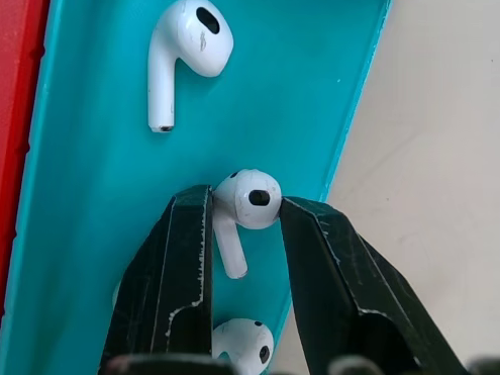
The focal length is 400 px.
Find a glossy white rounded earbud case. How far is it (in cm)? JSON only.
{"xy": [245, 340], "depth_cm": 11.1}
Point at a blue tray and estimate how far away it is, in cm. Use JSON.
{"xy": [303, 4], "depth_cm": 9.9}
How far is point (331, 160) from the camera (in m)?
0.11
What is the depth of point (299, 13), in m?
0.10
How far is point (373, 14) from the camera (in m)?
0.10
